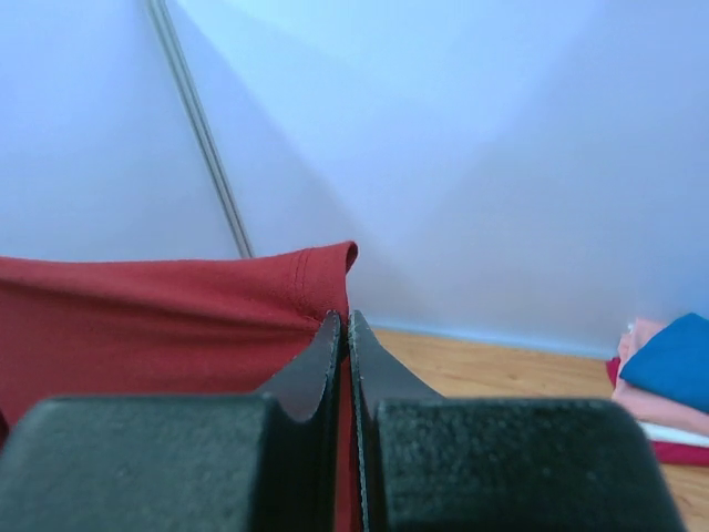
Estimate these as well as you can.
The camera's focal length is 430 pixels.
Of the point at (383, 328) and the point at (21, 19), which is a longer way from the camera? The point at (383, 328)
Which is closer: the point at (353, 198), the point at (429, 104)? The point at (429, 104)
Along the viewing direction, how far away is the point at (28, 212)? 79.4 cm
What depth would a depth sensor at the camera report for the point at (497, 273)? 86.7 cm
